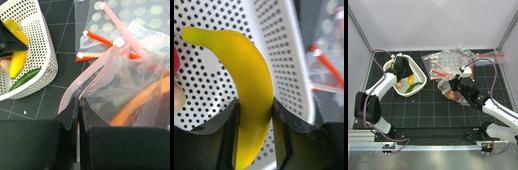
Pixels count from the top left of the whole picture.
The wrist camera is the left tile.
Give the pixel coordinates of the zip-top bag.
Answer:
(123, 85)

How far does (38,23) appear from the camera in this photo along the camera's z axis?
1.642ft

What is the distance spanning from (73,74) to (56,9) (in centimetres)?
27.9

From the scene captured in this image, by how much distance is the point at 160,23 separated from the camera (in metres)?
0.342

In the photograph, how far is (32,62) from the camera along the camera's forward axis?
1.484ft

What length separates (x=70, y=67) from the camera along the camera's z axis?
40.1 cm

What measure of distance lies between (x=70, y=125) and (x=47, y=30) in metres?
0.377

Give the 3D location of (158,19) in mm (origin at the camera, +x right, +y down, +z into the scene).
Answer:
(183, -163, 347)

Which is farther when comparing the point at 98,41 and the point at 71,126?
the point at 98,41

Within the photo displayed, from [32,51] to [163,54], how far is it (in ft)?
1.288

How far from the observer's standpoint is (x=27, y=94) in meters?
0.392

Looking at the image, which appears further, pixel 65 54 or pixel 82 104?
pixel 65 54

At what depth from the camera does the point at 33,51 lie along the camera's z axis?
466 millimetres

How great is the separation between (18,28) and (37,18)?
81 millimetres

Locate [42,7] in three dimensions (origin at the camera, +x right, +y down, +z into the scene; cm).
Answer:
(-16.3, -30.2, 52.9)

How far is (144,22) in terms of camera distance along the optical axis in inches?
14.09

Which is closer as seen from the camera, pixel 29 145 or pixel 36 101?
pixel 29 145

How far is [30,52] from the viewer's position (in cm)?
47.0
